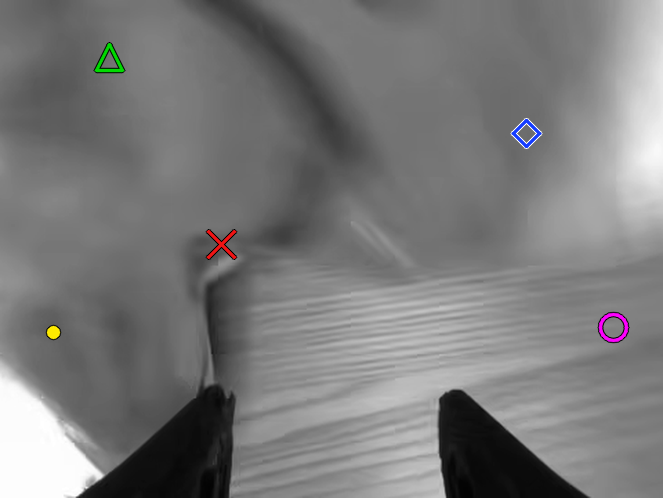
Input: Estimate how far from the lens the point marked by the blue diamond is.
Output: Approximately 0.100 meters.
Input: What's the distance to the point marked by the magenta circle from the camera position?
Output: Approximately 0.123 meters.
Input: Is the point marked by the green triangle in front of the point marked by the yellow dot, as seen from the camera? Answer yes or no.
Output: Yes.
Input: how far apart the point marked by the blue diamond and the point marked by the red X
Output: Approximately 0.078 meters.
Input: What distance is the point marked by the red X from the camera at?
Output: Approximately 0.115 meters.
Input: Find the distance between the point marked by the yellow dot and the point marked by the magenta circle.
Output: Approximately 0.161 meters.
